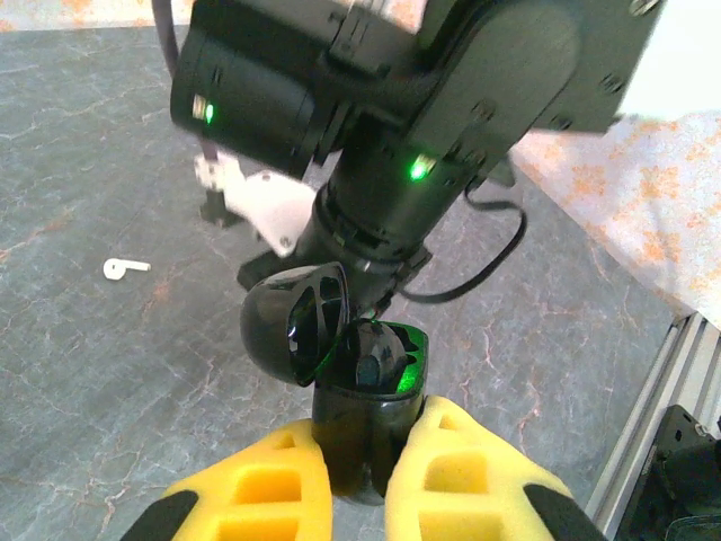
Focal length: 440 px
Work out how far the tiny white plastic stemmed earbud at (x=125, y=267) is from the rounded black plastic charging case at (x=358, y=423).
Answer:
I'd say 33.2 cm.
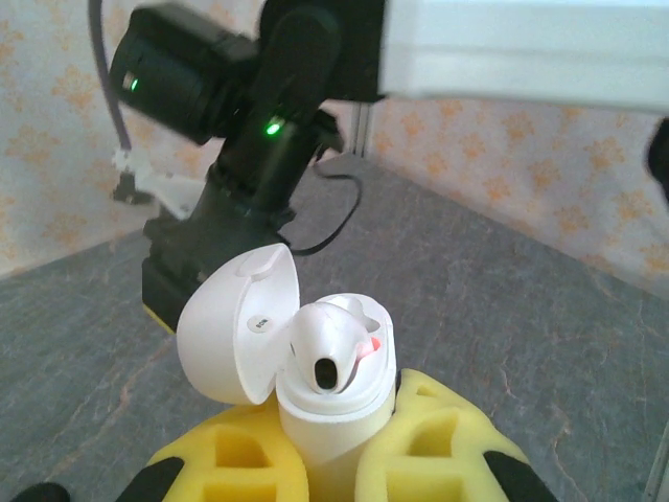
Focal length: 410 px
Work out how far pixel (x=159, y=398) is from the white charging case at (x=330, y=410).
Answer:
I'd say 42.8 cm.
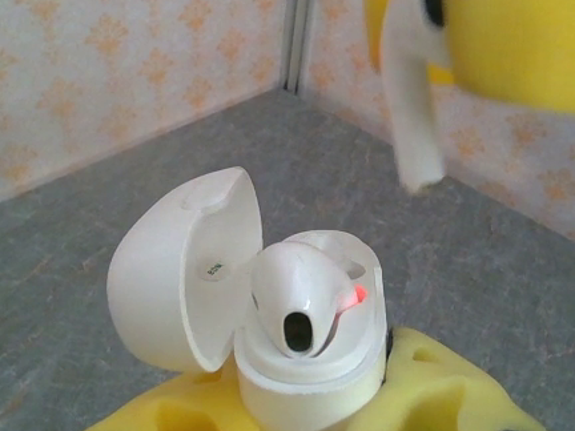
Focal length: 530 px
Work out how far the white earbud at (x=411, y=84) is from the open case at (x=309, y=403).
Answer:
I'd say 4.2 cm.
